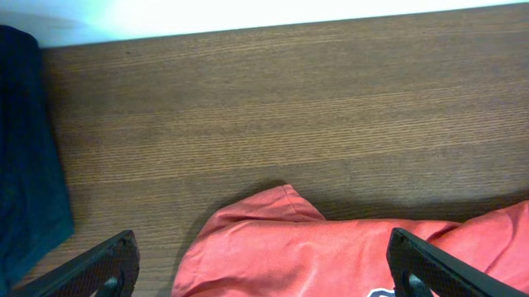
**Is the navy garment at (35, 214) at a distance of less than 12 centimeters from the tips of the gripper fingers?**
No

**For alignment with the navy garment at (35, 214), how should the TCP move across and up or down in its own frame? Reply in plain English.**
Shift 19.2 centimeters left and 7.6 centimeters down.

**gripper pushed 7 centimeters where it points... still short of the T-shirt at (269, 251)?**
Yes

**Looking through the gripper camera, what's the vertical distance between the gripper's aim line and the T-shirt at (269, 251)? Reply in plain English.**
That's 9.7 centimeters down, gripper frame.

